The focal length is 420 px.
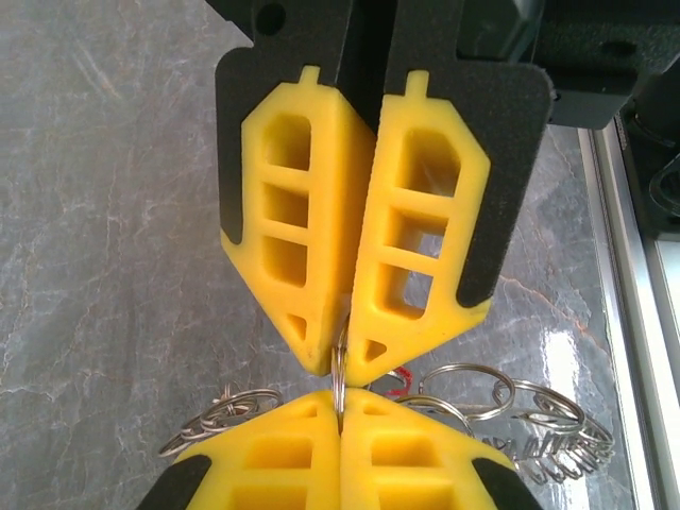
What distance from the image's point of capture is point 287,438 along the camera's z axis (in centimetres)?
7.1

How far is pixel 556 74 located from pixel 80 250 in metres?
0.338

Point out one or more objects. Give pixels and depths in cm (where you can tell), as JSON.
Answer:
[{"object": "aluminium rail", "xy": [627, 266], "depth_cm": 27.2}, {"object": "keyring", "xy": [338, 378]}]

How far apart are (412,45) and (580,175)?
11.71 inches

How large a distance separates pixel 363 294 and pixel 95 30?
0.548 metres

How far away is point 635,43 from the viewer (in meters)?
0.079

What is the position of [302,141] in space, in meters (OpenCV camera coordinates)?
(-0.007, -0.023, 0.085)

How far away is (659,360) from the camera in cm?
24.2

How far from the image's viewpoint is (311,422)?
0.075 meters

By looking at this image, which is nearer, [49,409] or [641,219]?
[49,409]

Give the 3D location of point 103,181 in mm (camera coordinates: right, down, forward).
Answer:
(-198, -64, 355)

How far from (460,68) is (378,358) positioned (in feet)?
0.180

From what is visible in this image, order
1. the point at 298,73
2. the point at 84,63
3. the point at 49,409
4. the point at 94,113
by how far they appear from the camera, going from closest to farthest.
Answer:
1. the point at 298,73
2. the point at 49,409
3. the point at 94,113
4. the point at 84,63

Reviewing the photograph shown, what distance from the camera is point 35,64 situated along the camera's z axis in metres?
0.451

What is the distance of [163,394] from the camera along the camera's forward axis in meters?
0.260

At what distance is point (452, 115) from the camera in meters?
0.065

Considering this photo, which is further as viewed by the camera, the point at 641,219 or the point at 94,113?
the point at 94,113

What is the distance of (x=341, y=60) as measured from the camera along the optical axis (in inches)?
2.81
